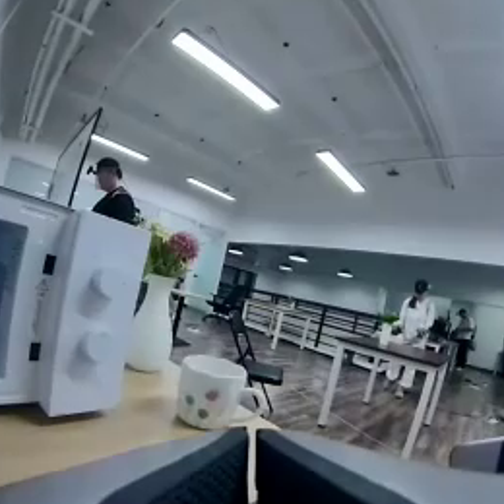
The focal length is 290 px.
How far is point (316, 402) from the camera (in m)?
2.795
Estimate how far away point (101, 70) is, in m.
3.448
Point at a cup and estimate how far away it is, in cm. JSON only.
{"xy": [208, 390], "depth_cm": 39.1}
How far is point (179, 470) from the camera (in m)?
0.074
